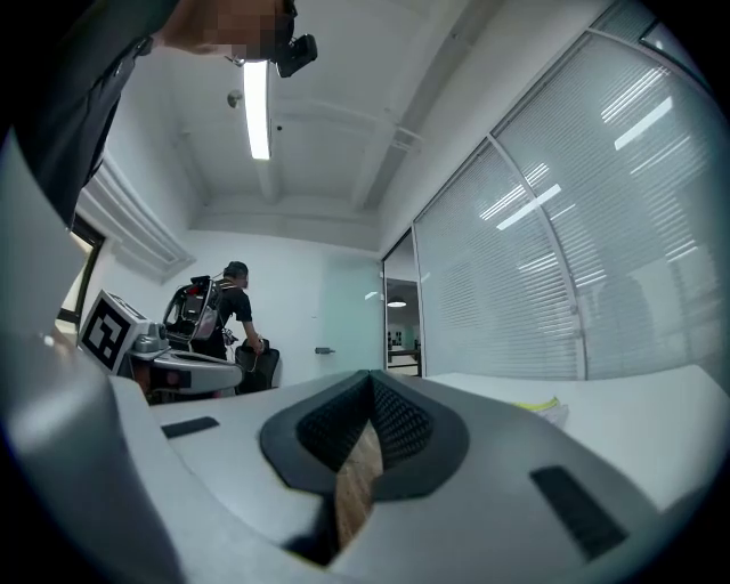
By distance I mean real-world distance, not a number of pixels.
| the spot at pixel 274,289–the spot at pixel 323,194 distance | 5.6 ft |
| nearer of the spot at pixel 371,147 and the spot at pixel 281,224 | the spot at pixel 371,147 |
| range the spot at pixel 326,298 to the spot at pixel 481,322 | 5.5 ft |
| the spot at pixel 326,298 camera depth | 6.8 ft |
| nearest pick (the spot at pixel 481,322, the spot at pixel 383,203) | the spot at pixel 481,322 |
